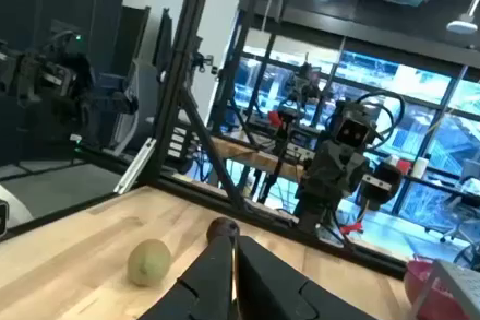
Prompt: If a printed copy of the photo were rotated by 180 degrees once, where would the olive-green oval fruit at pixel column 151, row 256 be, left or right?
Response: right

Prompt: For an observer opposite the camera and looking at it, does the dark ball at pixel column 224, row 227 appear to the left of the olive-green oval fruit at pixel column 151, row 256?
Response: yes

